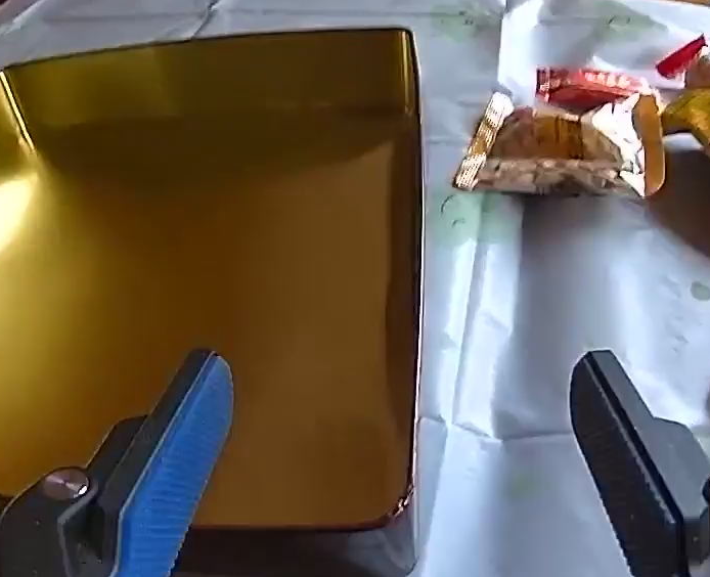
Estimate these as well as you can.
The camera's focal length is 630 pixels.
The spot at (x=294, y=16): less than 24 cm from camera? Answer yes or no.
no
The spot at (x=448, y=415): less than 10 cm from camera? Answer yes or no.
no
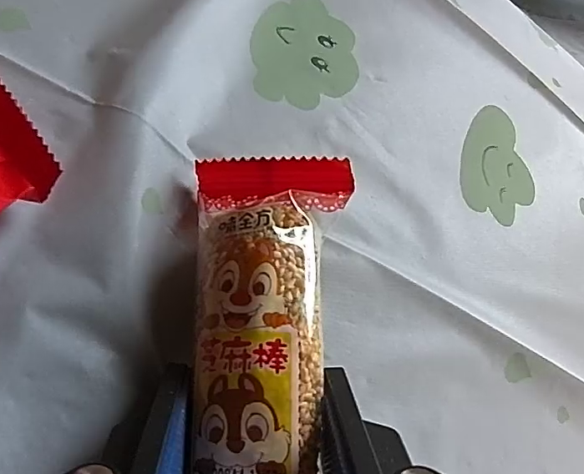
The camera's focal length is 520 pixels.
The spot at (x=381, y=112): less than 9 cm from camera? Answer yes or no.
no
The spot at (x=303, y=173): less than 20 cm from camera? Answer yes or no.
yes
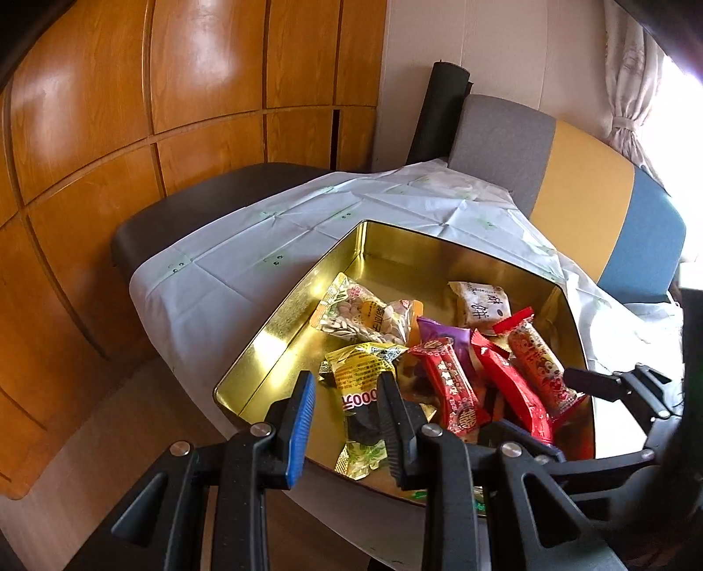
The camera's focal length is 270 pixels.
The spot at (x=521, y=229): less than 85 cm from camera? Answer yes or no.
yes
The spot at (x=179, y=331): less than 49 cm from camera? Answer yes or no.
yes
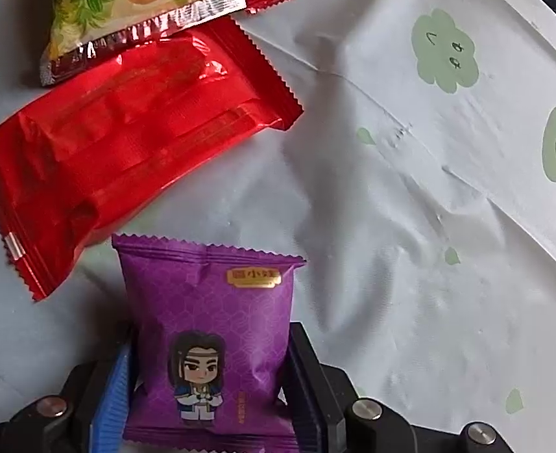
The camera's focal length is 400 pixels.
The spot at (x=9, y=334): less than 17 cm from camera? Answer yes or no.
yes
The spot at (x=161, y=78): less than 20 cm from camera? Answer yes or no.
yes
